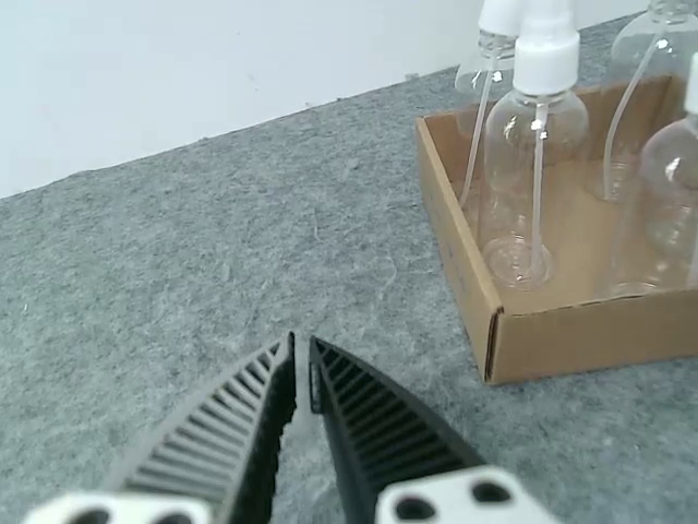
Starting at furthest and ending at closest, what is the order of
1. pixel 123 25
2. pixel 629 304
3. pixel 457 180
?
pixel 123 25 → pixel 457 180 → pixel 629 304

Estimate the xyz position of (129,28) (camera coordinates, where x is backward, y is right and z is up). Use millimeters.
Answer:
(-366, -162, 174)

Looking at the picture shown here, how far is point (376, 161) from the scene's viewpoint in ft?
1.192

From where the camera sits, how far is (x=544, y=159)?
209 millimetres

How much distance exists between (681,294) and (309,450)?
6.20 inches

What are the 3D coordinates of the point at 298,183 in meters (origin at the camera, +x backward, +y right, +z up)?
(-0.358, -0.036, 0.058)

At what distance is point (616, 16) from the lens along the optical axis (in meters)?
0.474

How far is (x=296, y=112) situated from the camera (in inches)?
17.41

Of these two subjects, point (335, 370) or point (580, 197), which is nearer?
point (335, 370)

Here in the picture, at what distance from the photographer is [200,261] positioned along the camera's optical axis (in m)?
0.312

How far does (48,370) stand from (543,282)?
0.267m

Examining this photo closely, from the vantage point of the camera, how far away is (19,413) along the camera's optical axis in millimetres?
248

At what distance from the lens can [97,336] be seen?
0.278m

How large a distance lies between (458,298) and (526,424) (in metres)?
0.065

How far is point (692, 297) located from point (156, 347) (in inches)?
9.73

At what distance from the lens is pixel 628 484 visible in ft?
0.599

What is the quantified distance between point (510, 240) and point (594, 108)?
99mm

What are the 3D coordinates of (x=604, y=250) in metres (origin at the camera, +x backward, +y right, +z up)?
(-0.264, 0.137, 0.007)

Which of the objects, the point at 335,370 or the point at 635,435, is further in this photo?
the point at 635,435

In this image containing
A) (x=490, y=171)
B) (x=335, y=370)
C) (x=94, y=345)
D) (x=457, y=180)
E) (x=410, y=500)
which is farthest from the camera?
(x=457, y=180)

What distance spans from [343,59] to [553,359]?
0.321m

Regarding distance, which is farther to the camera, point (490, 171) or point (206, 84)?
point (206, 84)

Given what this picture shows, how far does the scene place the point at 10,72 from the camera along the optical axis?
0.360 m
